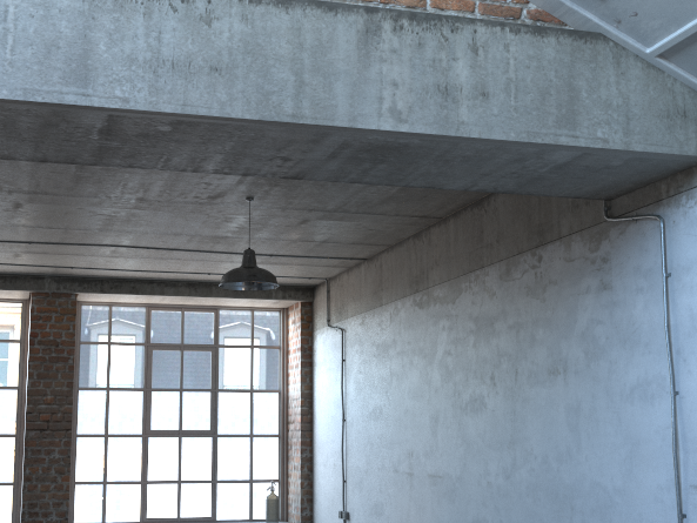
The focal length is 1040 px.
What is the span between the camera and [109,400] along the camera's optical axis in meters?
13.6

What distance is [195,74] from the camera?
5079 mm

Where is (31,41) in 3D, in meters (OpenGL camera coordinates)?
(-1.50, 1.04, -4.86)

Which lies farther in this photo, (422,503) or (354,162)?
(422,503)

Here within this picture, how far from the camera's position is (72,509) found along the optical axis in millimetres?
13123

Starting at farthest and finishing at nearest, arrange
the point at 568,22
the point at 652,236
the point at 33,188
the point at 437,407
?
1. the point at 437,407
2. the point at 33,188
3. the point at 652,236
4. the point at 568,22

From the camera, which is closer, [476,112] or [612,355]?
[476,112]

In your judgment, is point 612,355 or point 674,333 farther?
point 612,355

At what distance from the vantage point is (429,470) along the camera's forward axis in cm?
970

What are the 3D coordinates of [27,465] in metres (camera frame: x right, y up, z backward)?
(-3.85, -2.46, -12.38)

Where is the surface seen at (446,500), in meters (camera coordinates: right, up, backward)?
(0.86, -2.12, -9.31)

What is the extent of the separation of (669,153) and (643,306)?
112 cm

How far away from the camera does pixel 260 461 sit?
14.0 meters

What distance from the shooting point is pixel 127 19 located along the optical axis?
502cm

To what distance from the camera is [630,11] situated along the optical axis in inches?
221

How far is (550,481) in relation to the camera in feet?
24.8

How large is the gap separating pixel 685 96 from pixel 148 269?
7.76m

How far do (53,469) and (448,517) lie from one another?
216 inches

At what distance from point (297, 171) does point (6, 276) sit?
757 centimetres

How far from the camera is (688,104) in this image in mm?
5936

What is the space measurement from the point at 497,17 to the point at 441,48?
18.8 inches

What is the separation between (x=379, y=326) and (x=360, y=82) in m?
6.11

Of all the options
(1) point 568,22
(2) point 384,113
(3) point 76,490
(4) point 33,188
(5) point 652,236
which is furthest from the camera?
(3) point 76,490
